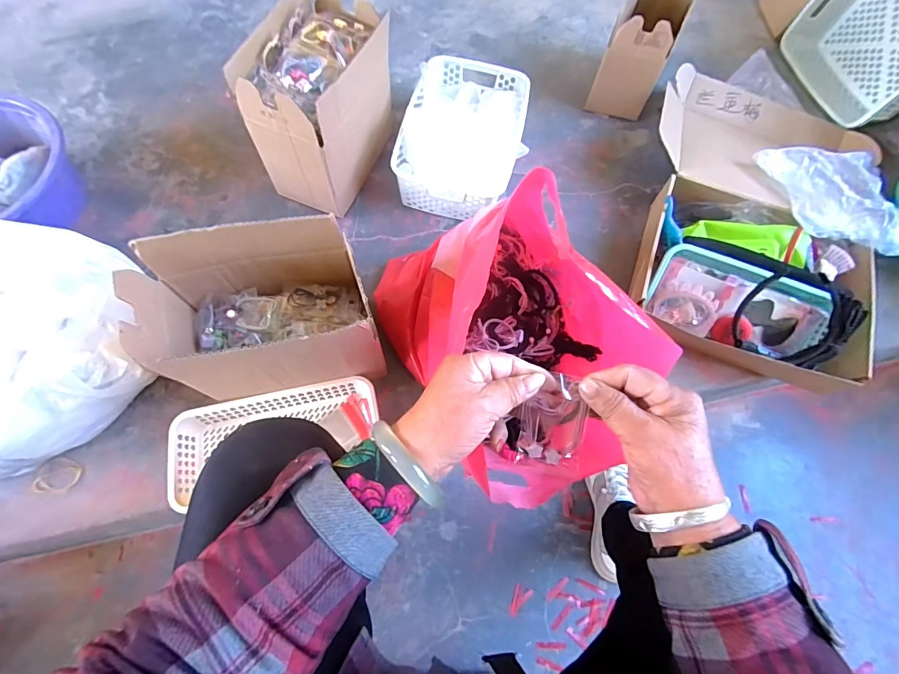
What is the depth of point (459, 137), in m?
0.712
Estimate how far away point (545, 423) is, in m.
0.320
